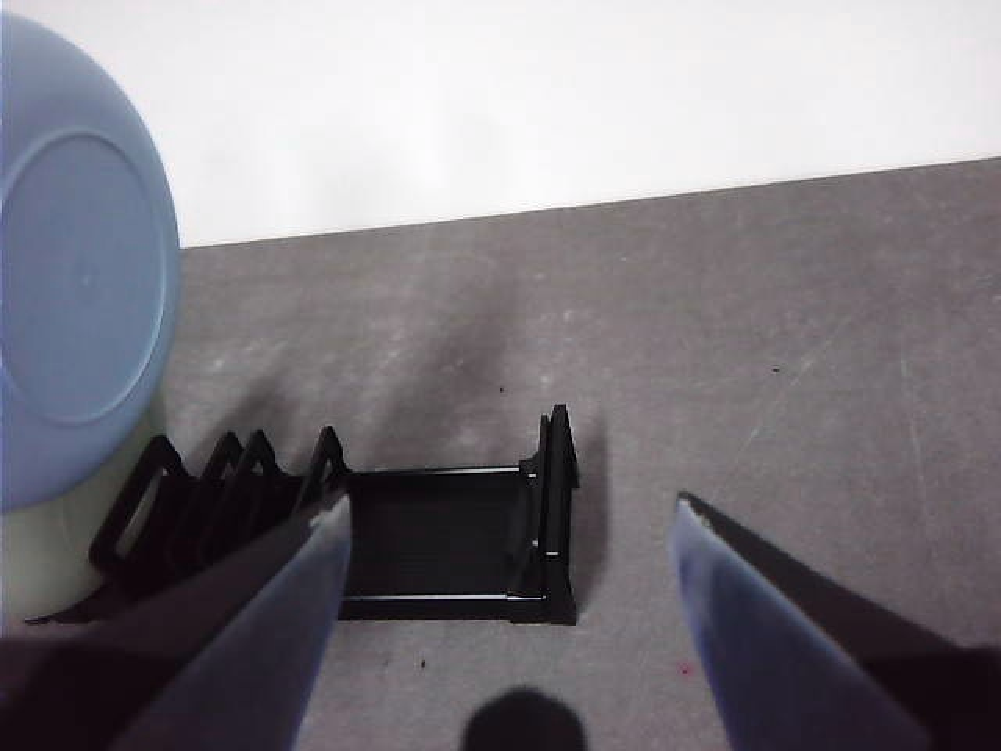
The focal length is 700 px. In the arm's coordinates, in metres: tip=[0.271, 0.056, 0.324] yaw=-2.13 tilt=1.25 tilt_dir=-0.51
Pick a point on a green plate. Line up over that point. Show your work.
Green plate: at (33, 548)
Going straight down, the gripper lands: below the picture
Offset right in the picture ≈ -0.305 m
Offset up in the picture ≈ 0.163 m
Picture right, in the arm's axes = (cos(yaw), sin(yaw)) = (cos(-2.13), sin(-2.13)) = (-0.531, -0.848)
Picture up, in the arm's axes = (-sin(yaw), cos(yaw)) = (0.848, -0.531)
Move = offset right * picture right + offset up * picture up = -0.305 * (-0.531, -0.848) + 0.163 * (0.848, -0.531) = (0.300, 0.172) m
Goal = tip + move = (0.271, 0.056) + (0.300, 0.172) = (0.571, 0.228) m
Length of the move = sqrt(0.300^2 + 0.172^2) = 0.346 m
Already lined up (within 0.02 m)? 0.346 >= 0.02, so no
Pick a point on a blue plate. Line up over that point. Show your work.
Blue plate: at (78, 283)
Going straight down, the gripper lands: below the picture
Offset right in the picture ≈ -0.193 m
Offset up in the picture ≈ 0.172 m
Picture right, in the arm's axes = (cos(yaw), sin(yaw)) = (cos(-2.13), sin(-2.13)) = (-0.531, -0.848)
Picture up, in the arm's axes = (-sin(yaw), cos(yaw)) = (0.848, -0.531)
Move = offset right * picture right + offset up * picture up = -0.193 * (-0.531, -0.848) + 0.172 * (0.848, -0.531) = (0.248, 0.072) m
Goal = tip + move = (0.271, 0.056) + (0.248, 0.072) = (0.519, 0.128) m
Length of the move = sqrt(0.248^2 + 0.072^2) = 0.258 m
Already lined up (within 0.02 m)? 0.258 >= 0.02, so no
